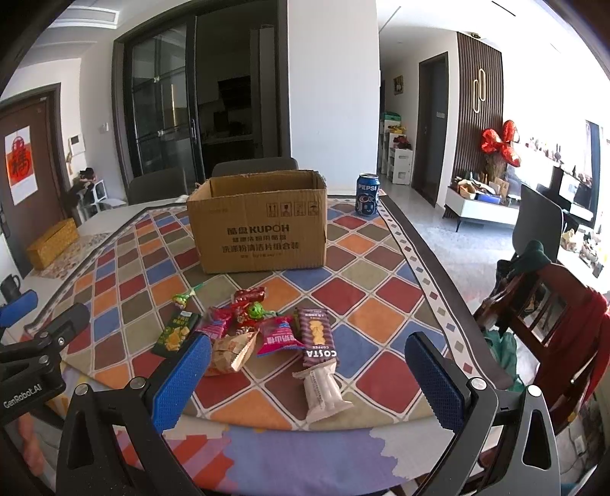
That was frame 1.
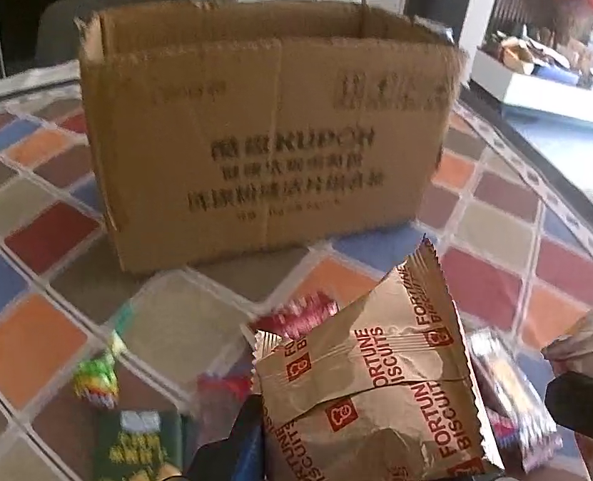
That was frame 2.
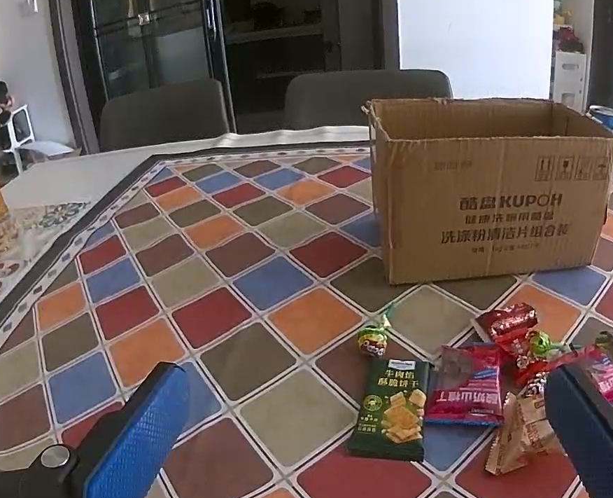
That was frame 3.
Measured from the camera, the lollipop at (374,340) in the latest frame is 13.1 in away.
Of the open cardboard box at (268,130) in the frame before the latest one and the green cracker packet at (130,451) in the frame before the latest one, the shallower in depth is the green cracker packet.
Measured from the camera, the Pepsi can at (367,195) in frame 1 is 23.3 in away.
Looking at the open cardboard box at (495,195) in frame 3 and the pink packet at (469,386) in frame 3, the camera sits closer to the pink packet.
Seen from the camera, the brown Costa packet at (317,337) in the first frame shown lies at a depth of 11.2 in.
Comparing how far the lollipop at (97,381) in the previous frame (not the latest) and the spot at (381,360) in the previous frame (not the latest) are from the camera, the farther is the lollipop at (97,381) in the previous frame (not the latest).
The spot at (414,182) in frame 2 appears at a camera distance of 12.2 in.
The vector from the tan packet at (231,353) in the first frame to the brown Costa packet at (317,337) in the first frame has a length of 4.3 in.
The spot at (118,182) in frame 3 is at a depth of 31.0 in.
